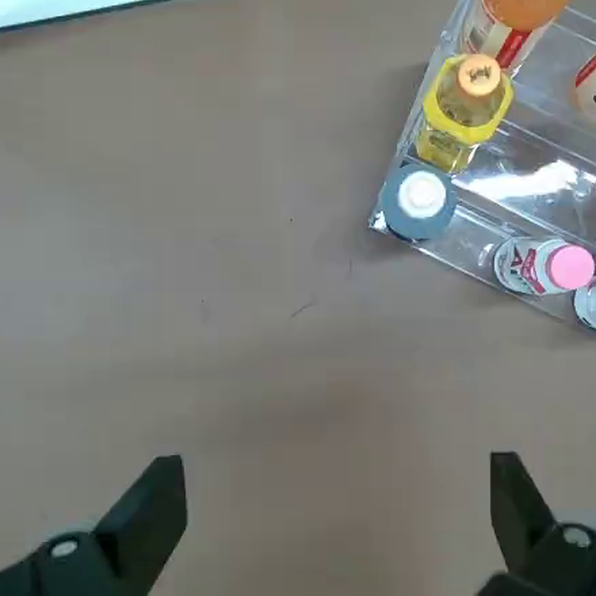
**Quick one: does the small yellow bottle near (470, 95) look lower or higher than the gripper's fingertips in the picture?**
higher

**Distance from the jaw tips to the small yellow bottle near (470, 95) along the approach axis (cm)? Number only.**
21.5

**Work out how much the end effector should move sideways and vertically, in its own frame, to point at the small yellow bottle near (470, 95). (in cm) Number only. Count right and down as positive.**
+7.4, -15.0

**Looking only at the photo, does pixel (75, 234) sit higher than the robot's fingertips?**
yes

